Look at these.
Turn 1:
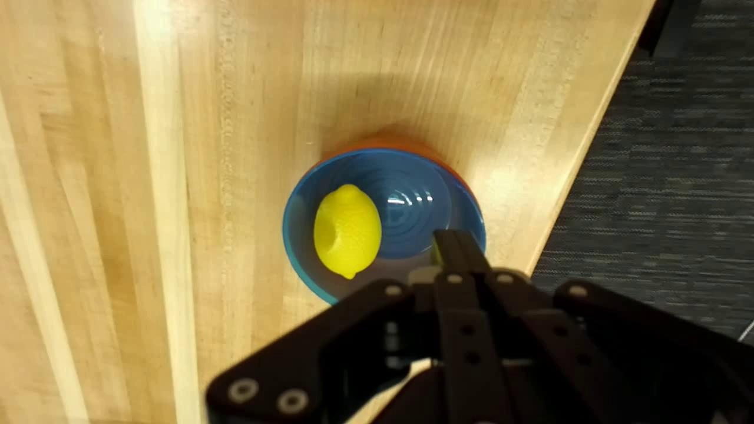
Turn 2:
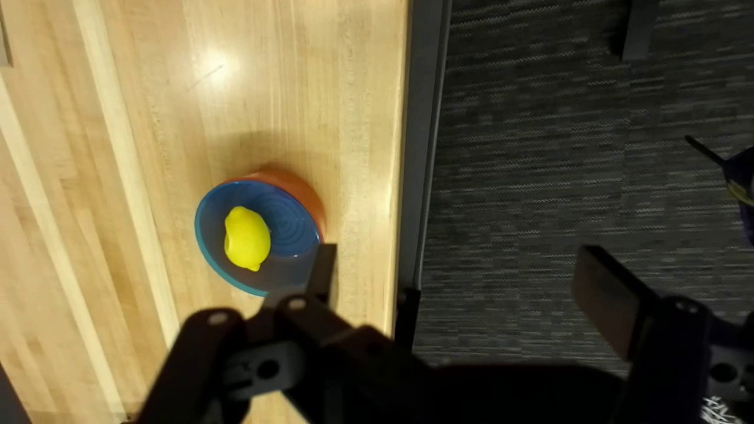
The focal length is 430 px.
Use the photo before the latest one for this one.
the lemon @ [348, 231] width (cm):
5
